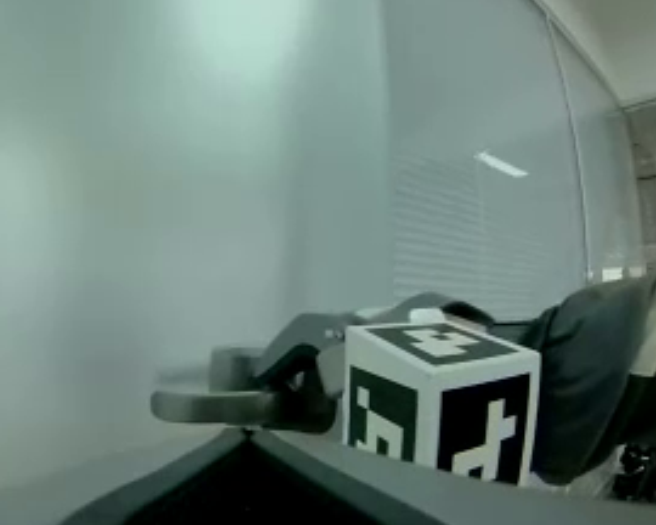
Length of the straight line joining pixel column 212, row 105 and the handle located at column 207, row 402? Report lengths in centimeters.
Roughly 41.1 cm.
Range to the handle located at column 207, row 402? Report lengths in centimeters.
Roughly 23.8 cm.
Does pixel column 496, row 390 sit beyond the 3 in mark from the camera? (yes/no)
Yes.
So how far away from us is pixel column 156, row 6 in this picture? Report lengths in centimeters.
Roughly 43.2 cm.
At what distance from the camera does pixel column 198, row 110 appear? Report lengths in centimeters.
Roughly 46.5 cm.
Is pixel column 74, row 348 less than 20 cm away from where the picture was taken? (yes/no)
No.
